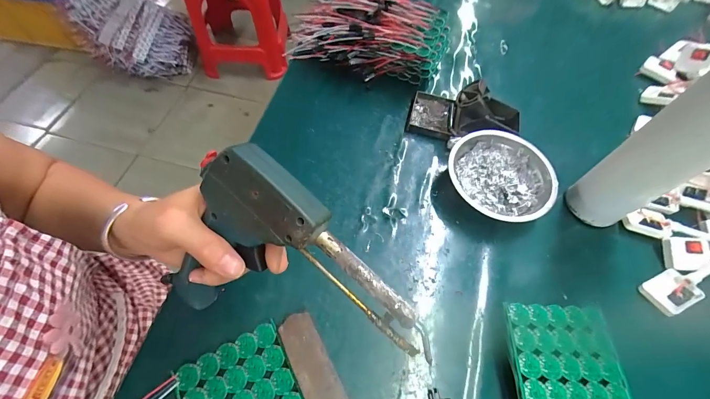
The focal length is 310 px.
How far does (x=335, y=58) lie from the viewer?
48.4 centimetres

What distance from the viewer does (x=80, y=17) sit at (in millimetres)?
1432

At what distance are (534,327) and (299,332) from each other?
0.748ft

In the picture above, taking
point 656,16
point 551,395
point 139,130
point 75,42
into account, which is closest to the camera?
point 551,395

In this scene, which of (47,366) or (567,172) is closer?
(47,366)

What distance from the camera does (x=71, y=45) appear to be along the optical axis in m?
1.683

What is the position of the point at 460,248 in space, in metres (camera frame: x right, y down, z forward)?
(0.125, 0.059, 0.373)

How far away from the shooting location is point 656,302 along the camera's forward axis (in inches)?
13.60

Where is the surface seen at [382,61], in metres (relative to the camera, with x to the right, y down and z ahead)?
(0.040, -0.205, 0.465)

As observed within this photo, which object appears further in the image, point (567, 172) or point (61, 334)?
point (567, 172)

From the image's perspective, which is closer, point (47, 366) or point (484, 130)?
point (47, 366)

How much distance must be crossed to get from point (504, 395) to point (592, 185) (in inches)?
9.90

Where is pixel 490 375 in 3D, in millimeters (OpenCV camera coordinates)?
(136, 176, 315)

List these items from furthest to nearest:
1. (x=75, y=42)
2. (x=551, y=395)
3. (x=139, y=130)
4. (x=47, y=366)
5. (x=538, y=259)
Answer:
(x=75, y=42)
(x=139, y=130)
(x=538, y=259)
(x=551, y=395)
(x=47, y=366)

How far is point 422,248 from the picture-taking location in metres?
0.366

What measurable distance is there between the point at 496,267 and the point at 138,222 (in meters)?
0.354

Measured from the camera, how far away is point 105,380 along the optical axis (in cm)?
31.7

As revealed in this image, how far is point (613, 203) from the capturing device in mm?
358

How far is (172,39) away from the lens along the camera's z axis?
1.568 m

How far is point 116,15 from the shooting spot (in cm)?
147.9

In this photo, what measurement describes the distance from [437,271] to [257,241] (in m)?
0.219

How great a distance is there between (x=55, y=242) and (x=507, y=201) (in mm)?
445

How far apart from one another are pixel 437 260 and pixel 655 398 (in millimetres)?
264
